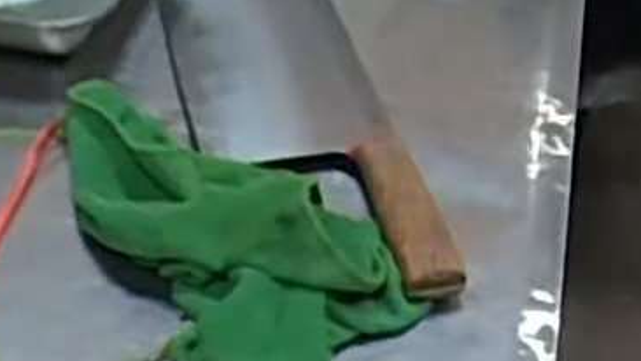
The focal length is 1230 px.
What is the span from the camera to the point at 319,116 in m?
0.70

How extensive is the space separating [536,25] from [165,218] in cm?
32.1

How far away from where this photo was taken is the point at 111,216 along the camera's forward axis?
62.5cm

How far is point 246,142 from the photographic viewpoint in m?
0.70

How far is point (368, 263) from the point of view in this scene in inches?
22.95

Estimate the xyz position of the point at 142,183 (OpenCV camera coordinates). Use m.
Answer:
(-0.091, 0.001, 0.640)

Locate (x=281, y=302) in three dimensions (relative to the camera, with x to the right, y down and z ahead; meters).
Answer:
(-0.018, 0.057, 0.574)

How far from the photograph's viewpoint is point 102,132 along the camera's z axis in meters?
0.68

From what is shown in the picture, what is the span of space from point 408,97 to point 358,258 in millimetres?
184

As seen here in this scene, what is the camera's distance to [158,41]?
0.79 m

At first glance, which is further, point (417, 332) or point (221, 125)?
point (221, 125)

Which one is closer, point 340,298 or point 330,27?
point 340,298

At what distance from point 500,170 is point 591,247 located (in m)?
0.98

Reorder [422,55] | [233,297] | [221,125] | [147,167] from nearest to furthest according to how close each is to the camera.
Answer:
[233,297]
[147,167]
[221,125]
[422,55]

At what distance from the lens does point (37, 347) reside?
585 mm

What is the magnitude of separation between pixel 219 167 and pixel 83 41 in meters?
0.15

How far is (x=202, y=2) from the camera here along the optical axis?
81.4cm

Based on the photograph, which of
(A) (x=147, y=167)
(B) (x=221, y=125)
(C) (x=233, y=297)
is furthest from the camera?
(B) (x=221, y=125)

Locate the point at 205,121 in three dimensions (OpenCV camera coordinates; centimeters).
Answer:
(-6.5, -3.3, 70.9)

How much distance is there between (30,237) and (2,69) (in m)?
0.15

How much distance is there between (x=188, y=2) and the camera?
2.701ft

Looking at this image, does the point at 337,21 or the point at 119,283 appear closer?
the point at 119,283

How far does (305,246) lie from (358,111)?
16.5 cm
